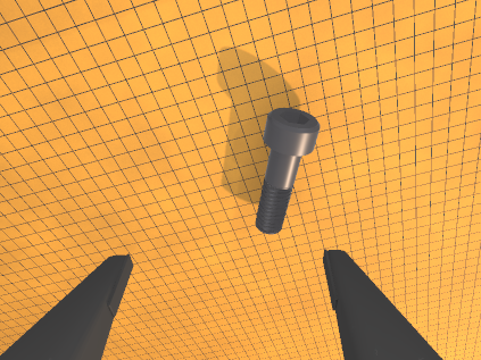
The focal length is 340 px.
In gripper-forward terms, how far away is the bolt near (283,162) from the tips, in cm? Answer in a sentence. The forward distance from the fingertips along the gripper's pointing direction to the bolt near (283,162) is 8.9cm.
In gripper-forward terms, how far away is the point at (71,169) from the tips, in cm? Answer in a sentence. The forward distance from the fingertips along the gripper's pointing direction to the point at (71,169) is 10.8cm.
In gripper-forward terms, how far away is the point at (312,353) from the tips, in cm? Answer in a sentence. The forward distance from the fingertips along the gripper's pointing direction to the point at (312,353) is 10.7cm.
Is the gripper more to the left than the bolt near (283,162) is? yes
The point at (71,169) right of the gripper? no
